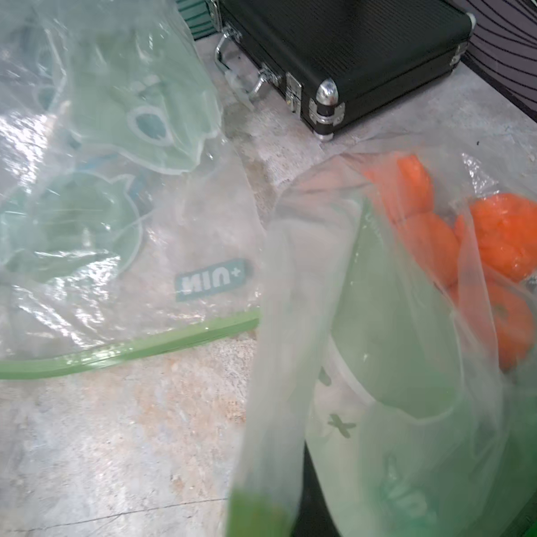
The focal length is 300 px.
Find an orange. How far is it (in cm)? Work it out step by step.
Pixel: (513, 226)
Edges: (505, 193), (524, 277)
Size in pixels = sqrt((524 - 505)**2 + (277 - 193)**2) = 86 px
Physical size ~ 6.4 cm
Depth = focal length * physical size / size in pixels = 300 * 6.4 / 86 = 22.3 cm
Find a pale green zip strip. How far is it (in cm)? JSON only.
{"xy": [102, 356], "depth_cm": 25.1}
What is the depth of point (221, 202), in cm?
30.8
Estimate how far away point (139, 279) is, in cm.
27.4
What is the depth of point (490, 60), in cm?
40.8
